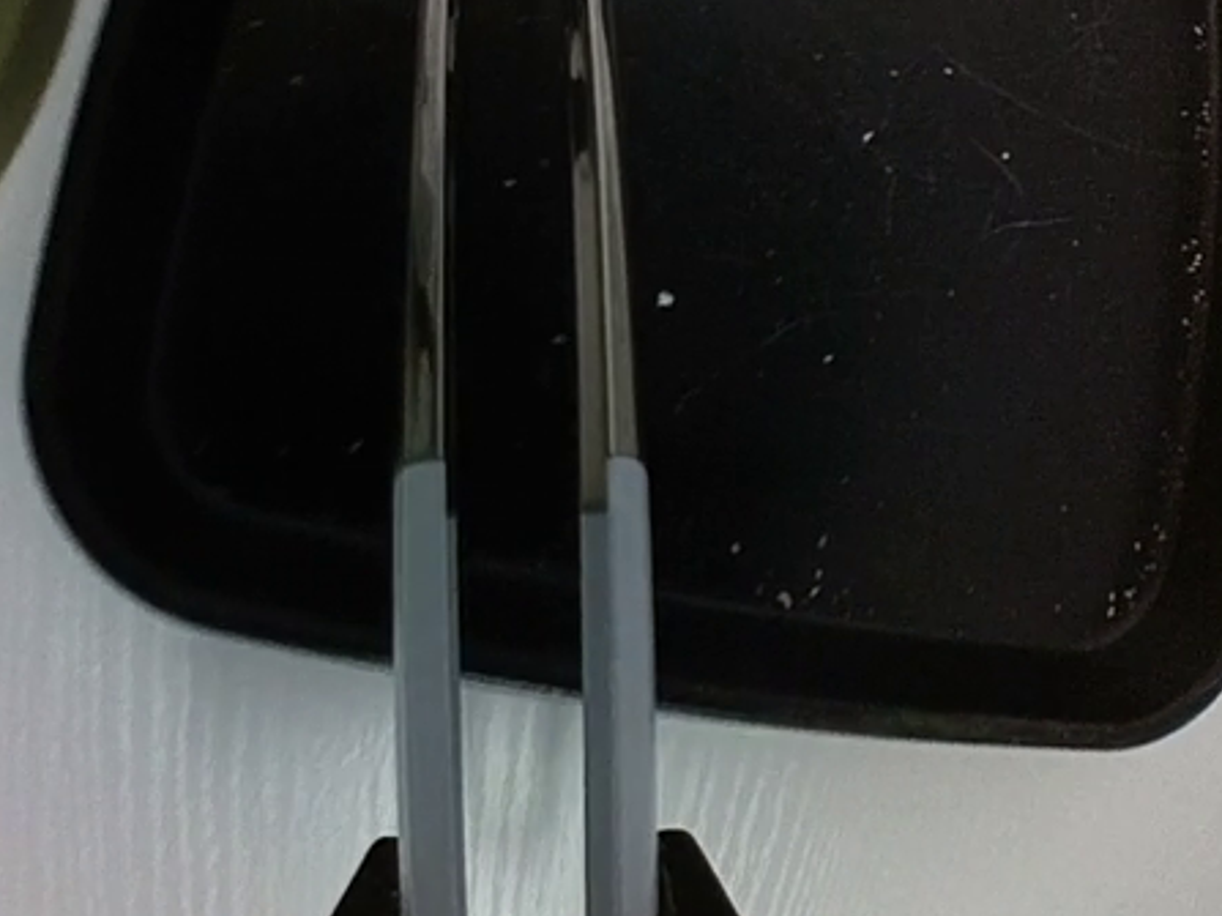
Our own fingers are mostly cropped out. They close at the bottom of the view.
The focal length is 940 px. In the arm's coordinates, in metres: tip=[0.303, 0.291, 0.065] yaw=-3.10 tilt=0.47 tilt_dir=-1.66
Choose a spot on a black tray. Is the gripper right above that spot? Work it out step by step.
Black tray: pixel (963, 9)
Spot straight below the gripper: (535, 880)
Error right in the picture ~ 0.095 m
Error up in the picture ~ 0.132 m
Picture right, in the arm's axes = (cos(yaw), sin(yaw)) = (cos(-3.10), sin(-3.10)) = (-0.999, -0.042)
Picture up, in the arm's axes = (-sin(yaw), cos(yaw)) = (0.042, -0.999)
Move = error right * picture right + error up * picture up = 0.095 * (-0.999, -0.042) + 0.132 * (0.042, -0.999) = (-0.089, -0.136) m
New position = tip + move = (0.303, 0.291) + (-0.089, -0.136) = (0.214, 0.155) m
Distance to move = sqrt((-0.089)**2 + (-0.136)**2) = 0.163 m
Lined up (within 0.02 m)? 0.163 >= 0.02, so no
